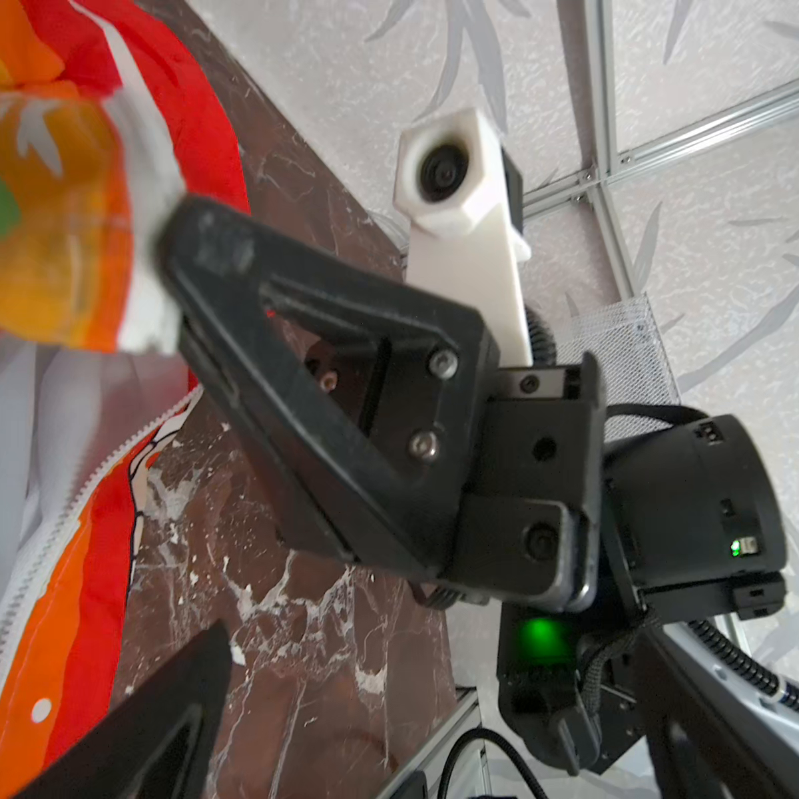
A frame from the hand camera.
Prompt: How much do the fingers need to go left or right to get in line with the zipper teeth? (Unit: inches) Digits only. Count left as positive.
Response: 6.4

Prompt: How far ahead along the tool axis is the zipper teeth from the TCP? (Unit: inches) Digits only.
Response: 3.2

